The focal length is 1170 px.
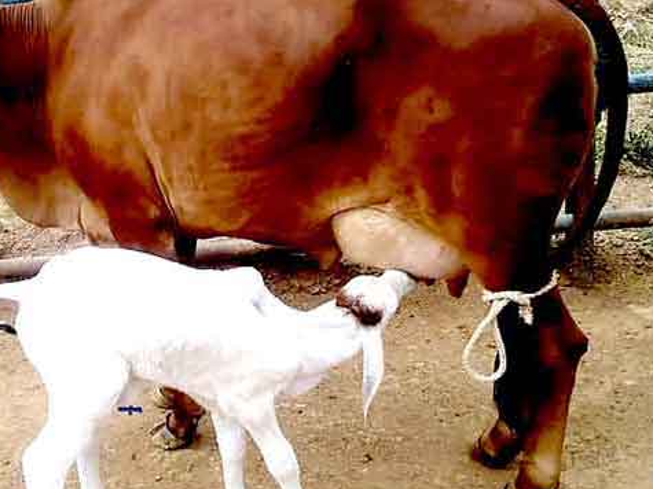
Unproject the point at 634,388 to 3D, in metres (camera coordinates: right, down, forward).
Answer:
(1.04, 0.48, 4.02)

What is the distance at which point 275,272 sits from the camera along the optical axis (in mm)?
4918

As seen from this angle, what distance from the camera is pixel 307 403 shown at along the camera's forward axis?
3.99 metres

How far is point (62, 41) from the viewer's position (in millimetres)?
3490

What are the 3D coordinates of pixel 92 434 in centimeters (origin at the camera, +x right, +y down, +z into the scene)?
(-55, 45, 276)

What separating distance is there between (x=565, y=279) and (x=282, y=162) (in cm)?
199

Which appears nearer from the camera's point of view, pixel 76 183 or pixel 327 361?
pixel 327 361

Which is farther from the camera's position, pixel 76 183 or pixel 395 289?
pixel 76 183

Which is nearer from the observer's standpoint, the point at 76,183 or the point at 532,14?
the point at 532,14

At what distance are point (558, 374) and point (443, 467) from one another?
553 mm

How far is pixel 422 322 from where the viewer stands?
14.9ft

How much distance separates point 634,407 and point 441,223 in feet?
3.98

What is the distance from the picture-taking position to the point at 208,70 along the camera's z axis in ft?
10.4

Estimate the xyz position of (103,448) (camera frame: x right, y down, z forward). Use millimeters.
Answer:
(-716, 657, 3751)

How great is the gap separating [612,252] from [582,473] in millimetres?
1615

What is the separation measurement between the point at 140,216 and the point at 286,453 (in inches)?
35.3

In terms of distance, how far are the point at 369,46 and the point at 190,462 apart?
1.45 metres

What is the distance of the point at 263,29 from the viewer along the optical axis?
10.2ft

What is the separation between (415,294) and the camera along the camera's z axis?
4.73m

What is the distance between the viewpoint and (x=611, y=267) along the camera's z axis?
484 cm

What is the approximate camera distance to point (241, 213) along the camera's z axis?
329 cm
